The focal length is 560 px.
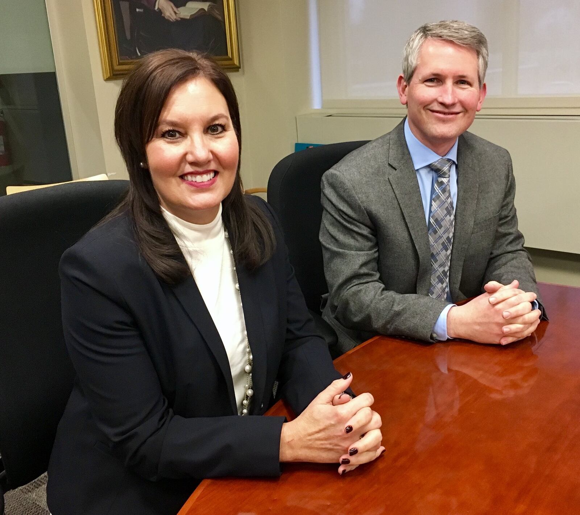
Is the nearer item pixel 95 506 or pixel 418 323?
pixel 95 506

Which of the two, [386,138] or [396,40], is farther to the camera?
[396,40]

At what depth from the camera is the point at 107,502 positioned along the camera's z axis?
1.05 metres

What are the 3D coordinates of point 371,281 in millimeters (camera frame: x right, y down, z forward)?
(225, 66, 1555)

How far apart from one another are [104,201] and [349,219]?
67cm

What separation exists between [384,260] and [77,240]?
0.84 m

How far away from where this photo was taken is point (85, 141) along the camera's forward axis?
126 inches

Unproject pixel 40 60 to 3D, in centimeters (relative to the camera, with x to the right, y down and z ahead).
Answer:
(-136, -107, 306)

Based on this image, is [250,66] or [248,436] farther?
[250,66]

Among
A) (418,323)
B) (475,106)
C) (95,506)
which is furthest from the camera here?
(475,106)

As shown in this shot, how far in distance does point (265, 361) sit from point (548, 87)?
2.20m

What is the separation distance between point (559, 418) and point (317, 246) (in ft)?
3.21

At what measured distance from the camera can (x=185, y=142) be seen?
3.52 feet

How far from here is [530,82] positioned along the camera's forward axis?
2725 millimetres

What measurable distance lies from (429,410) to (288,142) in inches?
113

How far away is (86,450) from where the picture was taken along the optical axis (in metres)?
1.11

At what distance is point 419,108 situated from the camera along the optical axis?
5.31 ft

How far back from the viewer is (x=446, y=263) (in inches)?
65.1

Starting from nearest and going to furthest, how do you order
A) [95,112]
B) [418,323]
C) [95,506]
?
[95,506] < [418,323] < [95,112]

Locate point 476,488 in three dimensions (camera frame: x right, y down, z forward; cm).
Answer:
(28, 35, 84)

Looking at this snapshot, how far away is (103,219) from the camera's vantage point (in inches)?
45.0

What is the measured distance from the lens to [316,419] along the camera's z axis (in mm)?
952

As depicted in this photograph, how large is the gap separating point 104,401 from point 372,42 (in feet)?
9.55
